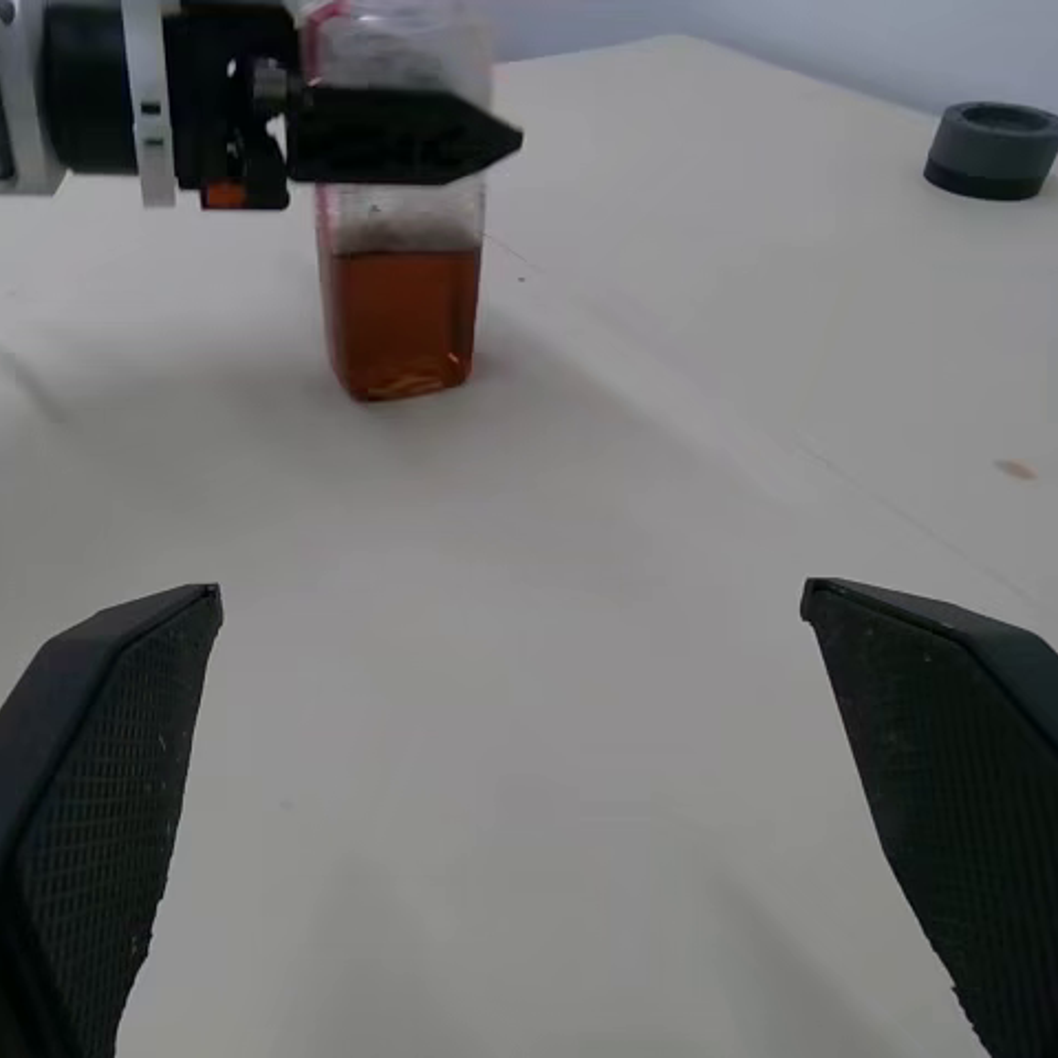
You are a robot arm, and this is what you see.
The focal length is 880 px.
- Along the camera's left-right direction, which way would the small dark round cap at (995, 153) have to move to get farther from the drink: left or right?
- right
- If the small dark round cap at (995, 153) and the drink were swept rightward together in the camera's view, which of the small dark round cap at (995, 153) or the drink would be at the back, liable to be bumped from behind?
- the drink
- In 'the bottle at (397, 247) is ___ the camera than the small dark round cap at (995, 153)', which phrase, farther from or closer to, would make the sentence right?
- closer to
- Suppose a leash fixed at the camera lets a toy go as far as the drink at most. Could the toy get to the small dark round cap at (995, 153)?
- no
